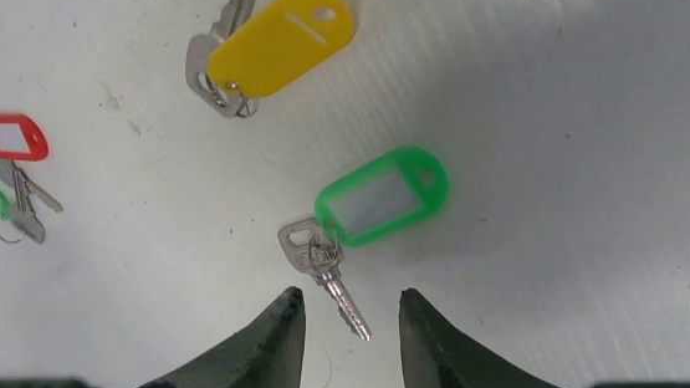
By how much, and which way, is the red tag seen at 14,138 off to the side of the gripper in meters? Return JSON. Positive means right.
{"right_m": -0.164}

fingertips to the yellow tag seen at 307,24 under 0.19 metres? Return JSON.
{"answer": true}

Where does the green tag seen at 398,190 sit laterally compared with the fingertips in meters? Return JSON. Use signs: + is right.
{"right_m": 0.014}

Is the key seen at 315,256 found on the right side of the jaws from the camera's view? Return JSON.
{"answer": false}

